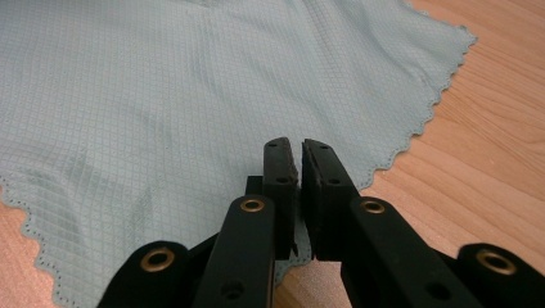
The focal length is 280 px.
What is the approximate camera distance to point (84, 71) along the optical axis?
131mm

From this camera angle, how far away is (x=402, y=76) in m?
0.154

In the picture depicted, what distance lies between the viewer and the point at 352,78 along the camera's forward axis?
0.148 meters

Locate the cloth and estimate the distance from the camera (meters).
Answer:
[160,96], 0.128 meters

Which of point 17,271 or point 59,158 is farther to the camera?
point 59,158

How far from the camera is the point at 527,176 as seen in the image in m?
0.128

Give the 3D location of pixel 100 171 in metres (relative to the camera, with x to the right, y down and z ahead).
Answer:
(-0.066, 0.007, 0.107)

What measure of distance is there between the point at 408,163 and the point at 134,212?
0.115 m

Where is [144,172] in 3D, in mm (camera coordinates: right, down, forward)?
(-50, 7, 109)

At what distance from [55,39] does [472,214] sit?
0.691 feet

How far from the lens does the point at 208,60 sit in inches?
5.62

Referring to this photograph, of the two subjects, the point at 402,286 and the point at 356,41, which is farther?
the point at 356,41

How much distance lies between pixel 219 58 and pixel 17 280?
118mm

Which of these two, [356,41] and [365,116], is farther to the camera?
[356,41]

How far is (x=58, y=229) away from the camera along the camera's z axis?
95mm

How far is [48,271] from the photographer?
0.290 ft

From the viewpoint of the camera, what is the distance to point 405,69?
0.157m

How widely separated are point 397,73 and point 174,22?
12.8 cm
